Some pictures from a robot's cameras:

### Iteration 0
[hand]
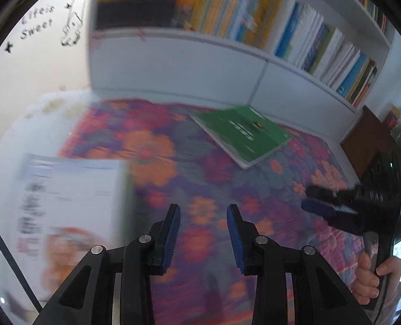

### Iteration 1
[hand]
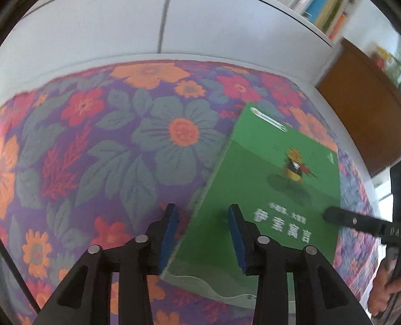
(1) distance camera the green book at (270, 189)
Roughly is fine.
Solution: about 158 mm
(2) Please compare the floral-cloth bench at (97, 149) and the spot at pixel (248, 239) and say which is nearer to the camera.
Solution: the spot at pixel (248, 239)
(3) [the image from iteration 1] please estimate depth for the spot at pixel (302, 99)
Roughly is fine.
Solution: about 305 mm
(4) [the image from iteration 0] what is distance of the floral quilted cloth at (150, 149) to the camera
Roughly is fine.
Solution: about 270 mm
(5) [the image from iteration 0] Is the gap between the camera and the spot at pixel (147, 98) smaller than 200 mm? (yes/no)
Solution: no
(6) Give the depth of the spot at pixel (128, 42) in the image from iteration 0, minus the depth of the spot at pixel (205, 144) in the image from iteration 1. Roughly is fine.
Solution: 132 mm
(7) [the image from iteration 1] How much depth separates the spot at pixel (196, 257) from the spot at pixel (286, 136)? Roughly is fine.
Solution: about 92 mm
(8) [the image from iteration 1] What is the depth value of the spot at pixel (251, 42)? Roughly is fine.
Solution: about 302 mm
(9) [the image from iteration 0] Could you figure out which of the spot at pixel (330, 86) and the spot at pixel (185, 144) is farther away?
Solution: the spot at pixel (330, 86)
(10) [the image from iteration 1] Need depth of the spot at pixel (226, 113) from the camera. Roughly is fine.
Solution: about 203 mm
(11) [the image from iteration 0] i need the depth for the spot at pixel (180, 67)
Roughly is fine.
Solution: about 374 mm
